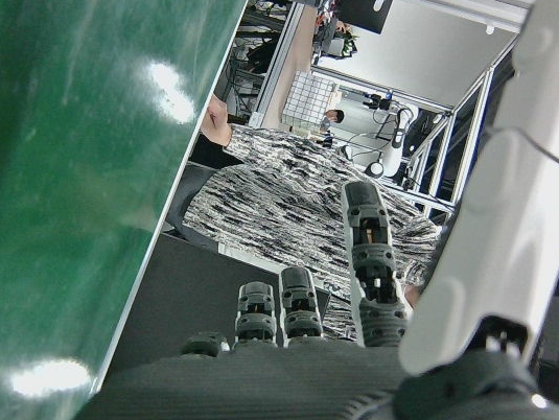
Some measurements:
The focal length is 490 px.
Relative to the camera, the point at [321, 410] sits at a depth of 76 mm.
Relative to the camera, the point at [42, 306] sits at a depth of 164 mm.
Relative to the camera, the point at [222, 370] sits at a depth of 90 mm.
